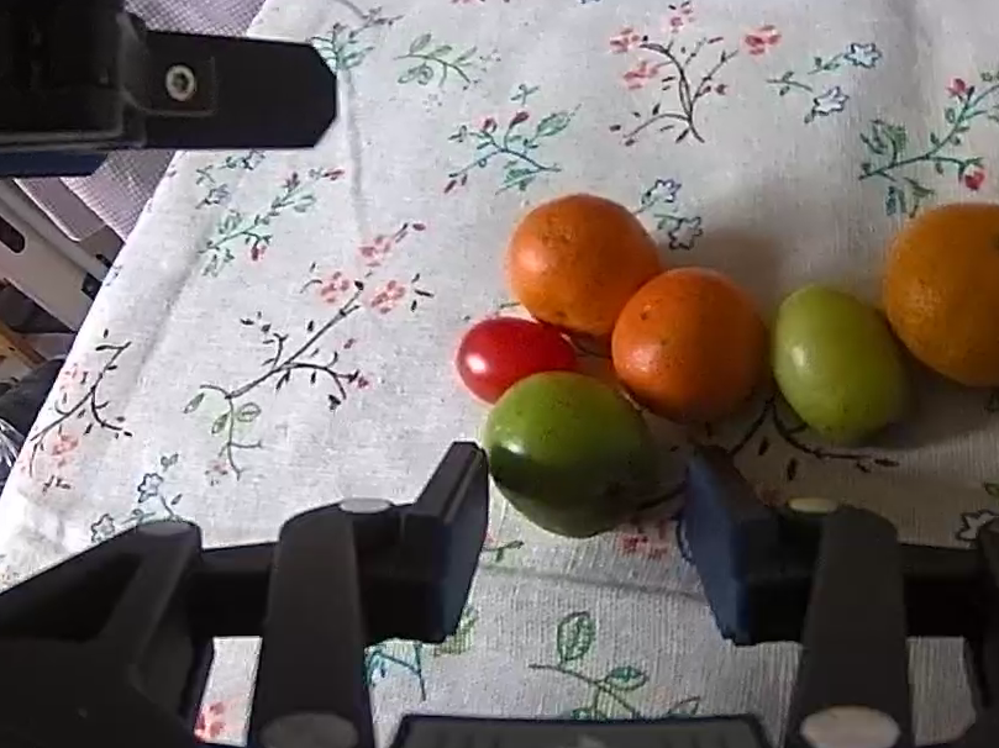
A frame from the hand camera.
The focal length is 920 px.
Question: Should the paler green fruit near (839, 365) be moved right or left so that it lands in the horizontal middle of the photo?
Answer: Left

Question: which direction does the larger orange near (977, 295) have to move sideways to be centered in the pic?
Answer: Left

Question: In terms of width, is the paler green fruit near (839, 365) larger than 3.5 centimetres?
Answer: No

